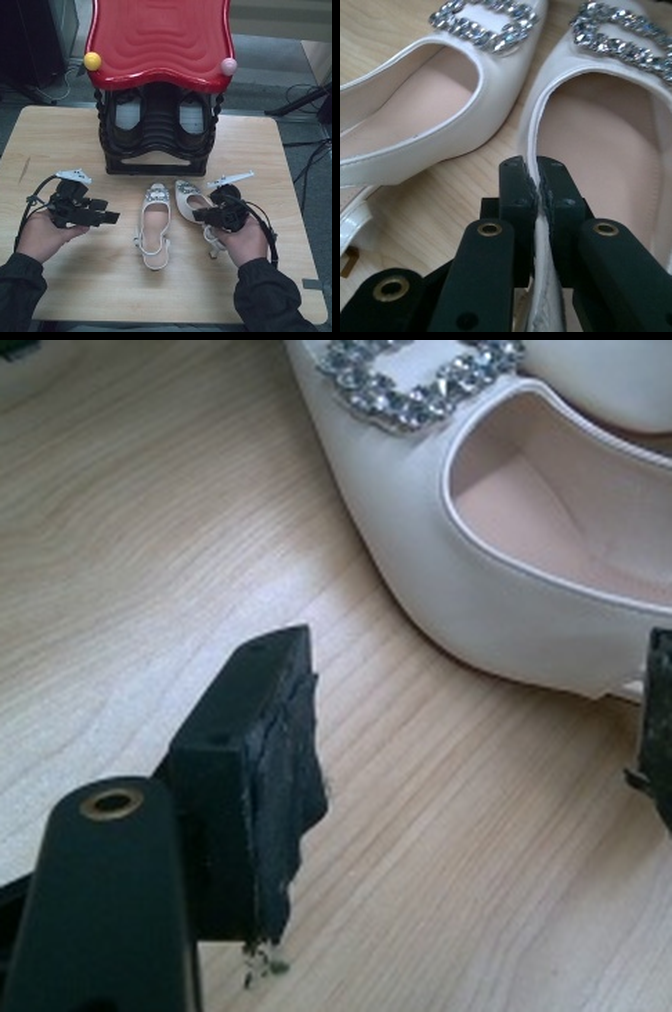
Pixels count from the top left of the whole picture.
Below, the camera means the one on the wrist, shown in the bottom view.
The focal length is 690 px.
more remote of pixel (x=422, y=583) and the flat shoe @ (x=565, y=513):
flat shoe @ (x=565, y=513)
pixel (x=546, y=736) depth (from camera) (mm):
205
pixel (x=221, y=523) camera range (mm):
202
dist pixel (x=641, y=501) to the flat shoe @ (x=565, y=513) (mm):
29
